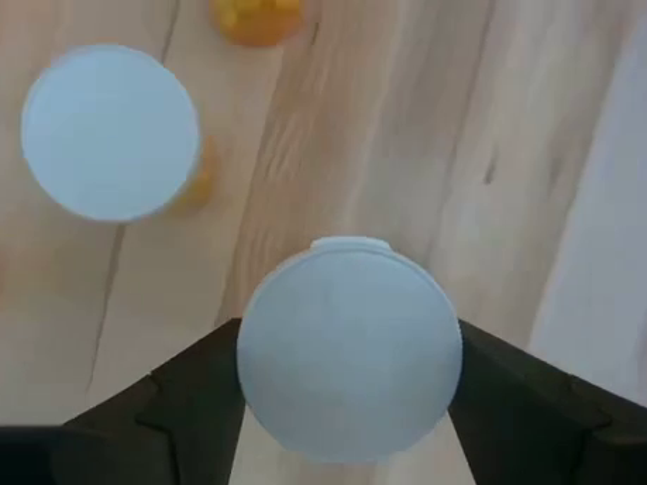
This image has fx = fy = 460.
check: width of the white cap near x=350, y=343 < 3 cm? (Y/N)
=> N.
